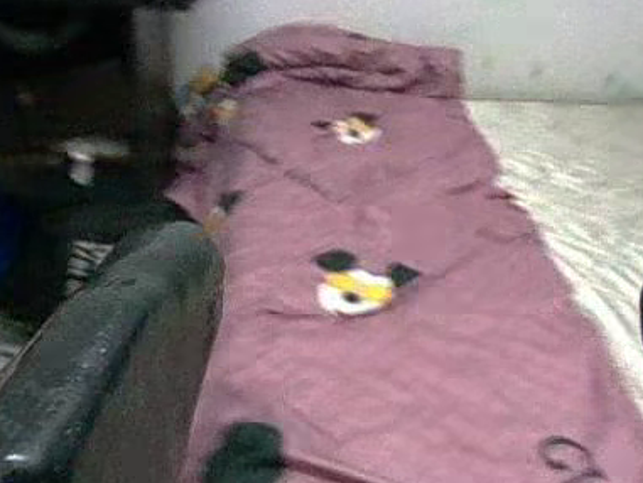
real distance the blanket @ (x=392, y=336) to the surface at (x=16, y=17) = 66cm
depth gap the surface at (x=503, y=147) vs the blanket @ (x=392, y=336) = 52cm
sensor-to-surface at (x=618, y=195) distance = 109cm
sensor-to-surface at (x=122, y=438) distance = 7cm
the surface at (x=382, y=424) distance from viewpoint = 61cm
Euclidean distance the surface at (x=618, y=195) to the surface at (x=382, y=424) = 69cm
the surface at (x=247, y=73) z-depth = 134cm
